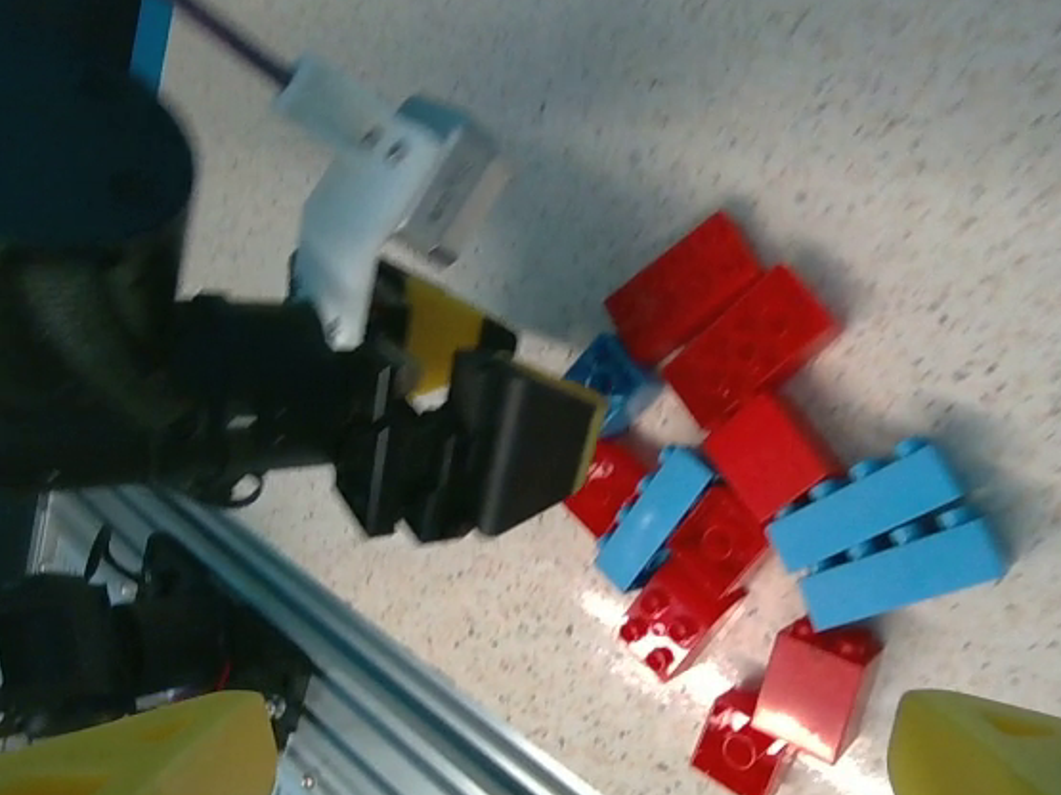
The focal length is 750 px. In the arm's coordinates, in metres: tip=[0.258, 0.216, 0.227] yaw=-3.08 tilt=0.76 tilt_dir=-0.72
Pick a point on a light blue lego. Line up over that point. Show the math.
Light blue lego: at (891, 494)
Where the gripper would land: (891, 573)
Gap right in the image ≈ 0.001 m
Gap up in the image ≈ 0.027 m
Image right, in the arm's axes = (cos(yaw), sin(yaw)) = (cos(-3.08), sin(-3.08)) = (-0.998, -0.062)
Image up, in the arm's axes = (-sin(yaw), cos(yaw)) = (0.062, -0.998)
Move = gap right × image right + gap up × image up = 0.001 × (-0.998, -0.062) + 0.027 × (0.062, -0.998) = (0.001, -0.027) m
Target = tip + move = (0.258, 0.216) + (0.001, -0.027) = (0.259, 0.189) m
Distance to move = √(0.001² + (-0.027)²) = 0.027 m
Lined up before the move (within 0.02 m)? 0.027 ≥ 0.02, so no
